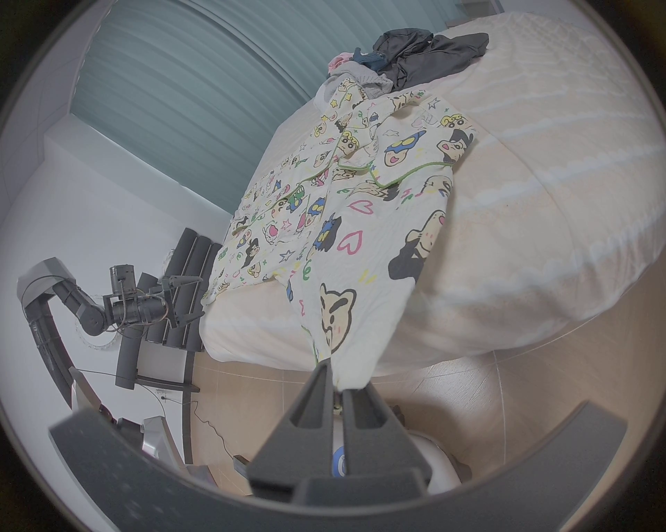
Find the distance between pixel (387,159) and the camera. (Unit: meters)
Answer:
0.175 m
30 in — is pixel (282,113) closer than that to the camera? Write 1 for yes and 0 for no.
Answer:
0
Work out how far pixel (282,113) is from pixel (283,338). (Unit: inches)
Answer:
69.5 in
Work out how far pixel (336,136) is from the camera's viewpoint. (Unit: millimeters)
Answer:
329 mm
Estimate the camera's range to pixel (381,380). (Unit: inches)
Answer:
19.9 in
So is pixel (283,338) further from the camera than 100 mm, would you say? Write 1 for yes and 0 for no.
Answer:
1
